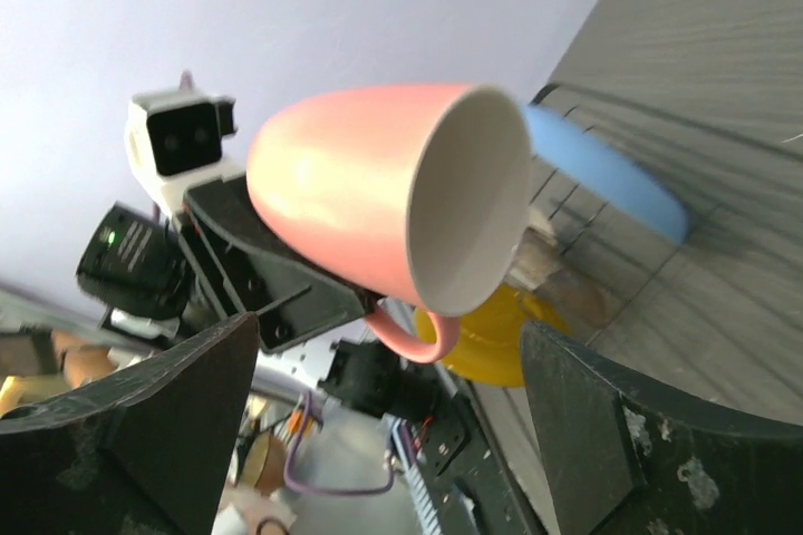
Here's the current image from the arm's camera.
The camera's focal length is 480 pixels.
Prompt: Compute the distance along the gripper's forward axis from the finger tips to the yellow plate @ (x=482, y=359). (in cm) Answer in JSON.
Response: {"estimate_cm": 11.9}

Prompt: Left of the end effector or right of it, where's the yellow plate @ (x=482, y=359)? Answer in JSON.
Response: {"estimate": "right"}

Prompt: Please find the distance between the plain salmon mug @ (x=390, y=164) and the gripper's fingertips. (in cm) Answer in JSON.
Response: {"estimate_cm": 4.9}

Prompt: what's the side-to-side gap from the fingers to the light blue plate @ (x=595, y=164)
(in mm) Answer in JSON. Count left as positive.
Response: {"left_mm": -135}

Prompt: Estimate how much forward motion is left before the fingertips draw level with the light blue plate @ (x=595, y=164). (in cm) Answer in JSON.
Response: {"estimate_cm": 17.5}

